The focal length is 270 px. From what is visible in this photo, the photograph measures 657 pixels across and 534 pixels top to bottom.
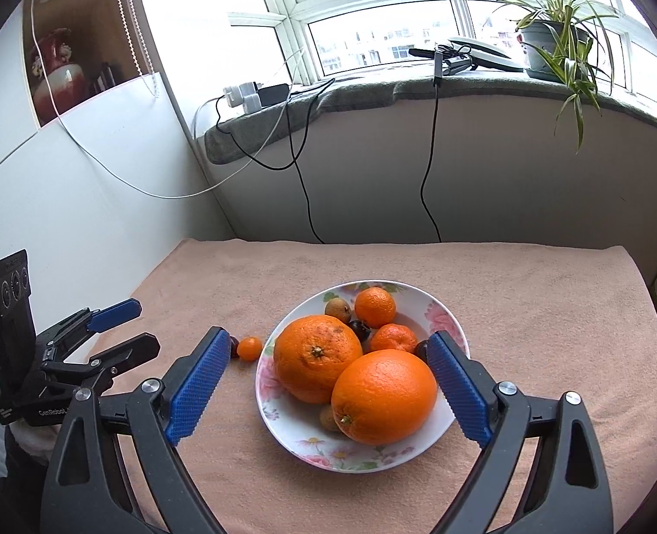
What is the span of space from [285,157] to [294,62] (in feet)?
2.672

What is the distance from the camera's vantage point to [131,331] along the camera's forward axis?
0.351 meters

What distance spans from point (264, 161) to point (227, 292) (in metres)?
0.268

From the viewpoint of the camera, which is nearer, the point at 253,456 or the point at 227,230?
the point at 253,456

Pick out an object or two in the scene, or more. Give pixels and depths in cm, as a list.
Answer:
- pink towel (520, 297): 22.3 cm
- floral bowl (444, 319): 20.8 cm

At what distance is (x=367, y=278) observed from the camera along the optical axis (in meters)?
0.309

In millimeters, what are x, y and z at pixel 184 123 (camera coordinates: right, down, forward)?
(-330, -327, 481)

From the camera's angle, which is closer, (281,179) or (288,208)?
(281,179)

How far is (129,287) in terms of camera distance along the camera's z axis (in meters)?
0.413

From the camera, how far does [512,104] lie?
260mm

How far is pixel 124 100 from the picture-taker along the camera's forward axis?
33.1cm

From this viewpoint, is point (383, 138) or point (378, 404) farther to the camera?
point (383, 138)

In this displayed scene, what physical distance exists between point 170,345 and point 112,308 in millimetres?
147

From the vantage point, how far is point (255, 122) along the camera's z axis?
0.429 metres

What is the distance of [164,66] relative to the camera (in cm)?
38.1

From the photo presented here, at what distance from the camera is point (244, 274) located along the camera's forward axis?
37.7 cm

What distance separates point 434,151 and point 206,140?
1.506ft

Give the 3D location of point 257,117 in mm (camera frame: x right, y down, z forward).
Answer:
(-131, -274, 424)
